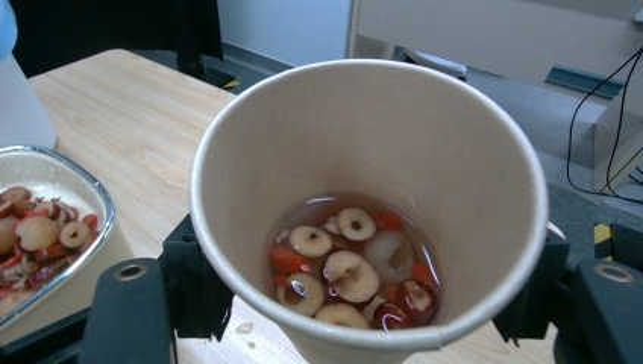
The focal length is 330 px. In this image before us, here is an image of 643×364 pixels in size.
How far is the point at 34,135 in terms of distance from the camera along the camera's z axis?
1.235 ft

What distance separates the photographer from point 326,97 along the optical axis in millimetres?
104

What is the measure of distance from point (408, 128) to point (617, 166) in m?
1.557

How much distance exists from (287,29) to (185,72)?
21.65 inches

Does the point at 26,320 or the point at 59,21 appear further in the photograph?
the point at 59,21

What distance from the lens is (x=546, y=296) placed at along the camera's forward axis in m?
0.071

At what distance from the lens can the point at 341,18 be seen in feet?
4.706

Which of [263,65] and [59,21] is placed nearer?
[59,21]

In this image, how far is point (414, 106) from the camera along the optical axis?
99mm

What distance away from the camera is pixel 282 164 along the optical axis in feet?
0.377

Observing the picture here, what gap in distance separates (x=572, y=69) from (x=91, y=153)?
1.392 metres

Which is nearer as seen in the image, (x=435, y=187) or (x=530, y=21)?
(x=435, y=187)

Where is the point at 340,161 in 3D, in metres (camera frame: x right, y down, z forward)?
(0.008, -0.008, 0.130)

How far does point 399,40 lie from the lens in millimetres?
1385

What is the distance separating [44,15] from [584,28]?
6.293ft

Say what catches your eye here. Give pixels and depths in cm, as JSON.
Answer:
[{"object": "cup", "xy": [369, 220], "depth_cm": 13.2}]

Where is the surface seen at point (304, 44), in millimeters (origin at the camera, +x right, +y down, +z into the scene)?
(-81, -675, 1618)

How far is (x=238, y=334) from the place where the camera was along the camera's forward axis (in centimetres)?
27.4
